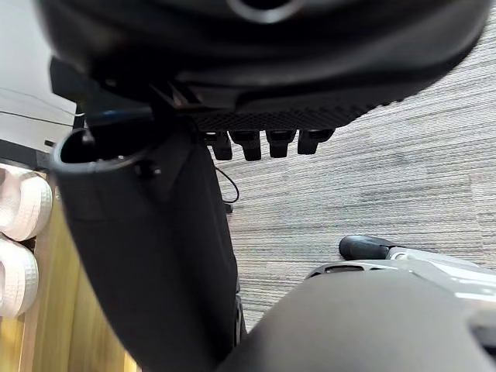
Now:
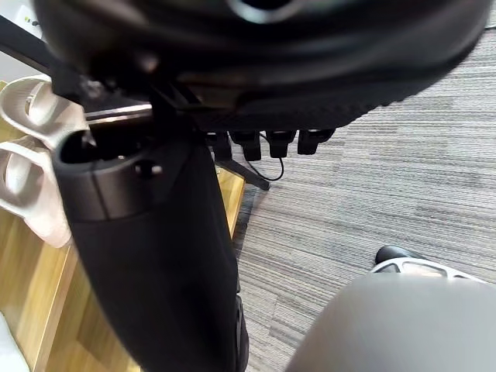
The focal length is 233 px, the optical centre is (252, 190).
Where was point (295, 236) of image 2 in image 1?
[266, 249]
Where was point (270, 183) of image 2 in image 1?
[232, 205]
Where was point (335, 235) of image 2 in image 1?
[300, 238]
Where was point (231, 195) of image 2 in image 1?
hidden
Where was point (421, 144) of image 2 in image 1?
[349, 139]
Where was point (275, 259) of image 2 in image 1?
[253, 276]
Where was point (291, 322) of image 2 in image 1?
hidden
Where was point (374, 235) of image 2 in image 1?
[333, 229]
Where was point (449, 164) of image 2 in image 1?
[376, 151]
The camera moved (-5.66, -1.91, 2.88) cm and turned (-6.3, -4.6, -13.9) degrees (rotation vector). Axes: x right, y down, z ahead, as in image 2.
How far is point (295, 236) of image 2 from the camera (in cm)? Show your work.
Match in image 1: (266, 249)
Lens distortion: small
Corrected for the turn = (266, 249) rotated by (6.3, 4.6, 13.9) degrees = (273, 227)
Parallax in x = 273 − 295 = -22 px
Pixels from centre = 273 − 252 = 21 px
Depth = (focal length × move right − pixels from centre × move ahead) ÷ parallax = (233 × (-5.66) − 21 × 2.88) ÷ (-22) = (-1318.78 − 60.48) ÷ (-22) = -1379.26 ÷ (-22) = 62.7 cm
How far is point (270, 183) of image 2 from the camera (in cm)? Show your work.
Match in image 1: (232, 205)
Lens distortion: small
Corrected for the turn = (232, 205) rotated by (6.3, 4.6, 13.9) degrees = (251, 177)
Parallax in x = 251 − 270 = -19 px
Pixels from centre = 251 − 252 = -1 px
Depth = (focal length × move right − pixels from centre × move ahead) ÷ parallax = (233 × (-5.66) − (-1) × 2.88) ÷ (-19) = (-1318.78 − (-2.88)) ÷ (-19) = -1315.9 ÷ (-19) = 69.3 cm
